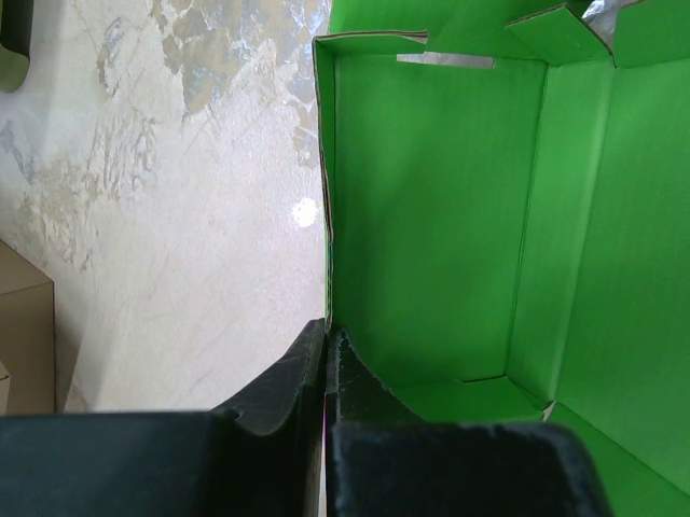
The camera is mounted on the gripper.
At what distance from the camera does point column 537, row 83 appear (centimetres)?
14.1 cm.

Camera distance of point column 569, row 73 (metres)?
0.135 m.

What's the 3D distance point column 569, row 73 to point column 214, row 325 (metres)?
0.231 m.

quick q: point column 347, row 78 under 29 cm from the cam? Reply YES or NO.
YES.

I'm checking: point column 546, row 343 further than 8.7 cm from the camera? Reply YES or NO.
YES.

